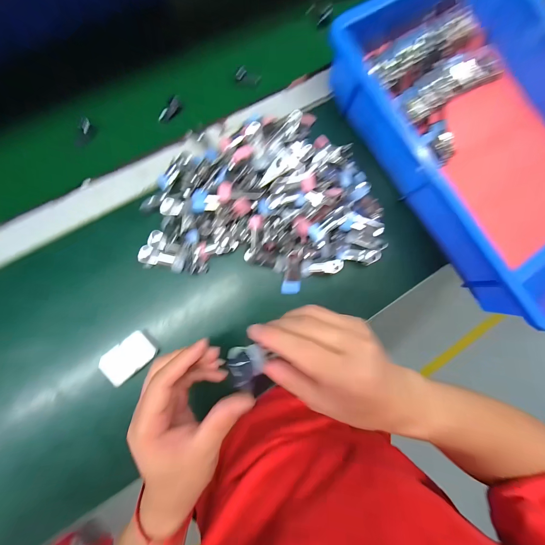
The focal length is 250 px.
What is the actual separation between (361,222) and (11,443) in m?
0.782

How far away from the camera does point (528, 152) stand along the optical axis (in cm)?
38.9

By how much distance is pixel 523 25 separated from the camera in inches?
14.25

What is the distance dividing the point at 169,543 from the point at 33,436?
54.2 centimetres

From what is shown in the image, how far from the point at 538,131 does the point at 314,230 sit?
389mm

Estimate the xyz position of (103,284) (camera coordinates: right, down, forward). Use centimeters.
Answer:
(-31.8, 2.2, 46.4)

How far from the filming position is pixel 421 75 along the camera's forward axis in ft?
1.137

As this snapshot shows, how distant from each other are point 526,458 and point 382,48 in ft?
1.641

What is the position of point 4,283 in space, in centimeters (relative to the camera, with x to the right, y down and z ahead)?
(-33.3, 1.3, 30.7)

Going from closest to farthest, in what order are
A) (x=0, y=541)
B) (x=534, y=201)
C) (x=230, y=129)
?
(x=230, y=129) < (x=534, y=201) < (x=0, y=541)

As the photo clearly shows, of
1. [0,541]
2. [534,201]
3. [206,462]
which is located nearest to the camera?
[206,462]

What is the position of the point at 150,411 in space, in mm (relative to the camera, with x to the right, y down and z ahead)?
(-93, 105, 188)

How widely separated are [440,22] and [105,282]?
678mm

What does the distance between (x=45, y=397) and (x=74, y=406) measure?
0.075 m

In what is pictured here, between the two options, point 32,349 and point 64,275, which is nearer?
point 64,275

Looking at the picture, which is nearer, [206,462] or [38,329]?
[206,462]

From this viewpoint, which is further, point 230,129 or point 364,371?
point 230,129

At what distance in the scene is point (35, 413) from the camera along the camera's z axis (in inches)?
20.48

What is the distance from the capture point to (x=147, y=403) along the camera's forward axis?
0.621 ft

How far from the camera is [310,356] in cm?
18.0

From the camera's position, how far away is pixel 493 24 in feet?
1.228

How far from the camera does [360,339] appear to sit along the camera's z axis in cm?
18.4

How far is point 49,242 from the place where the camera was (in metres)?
0.314
